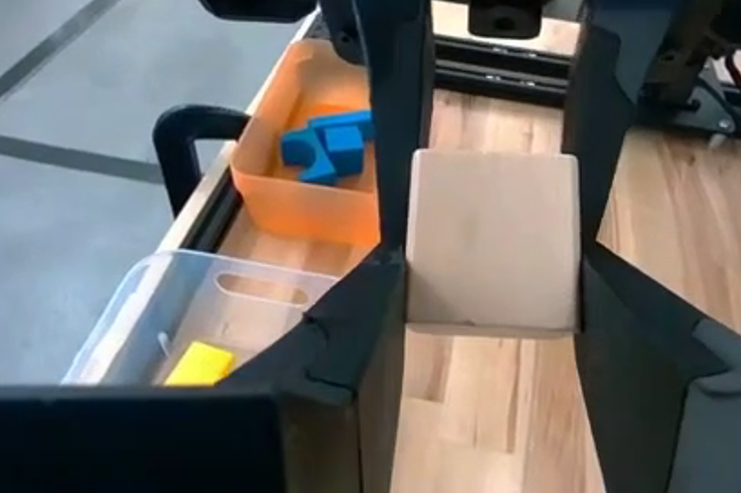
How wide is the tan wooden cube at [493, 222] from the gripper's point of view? That'd be about 2.9 centimeters.
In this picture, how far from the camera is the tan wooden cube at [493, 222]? 10.0 centimeters, roughly.
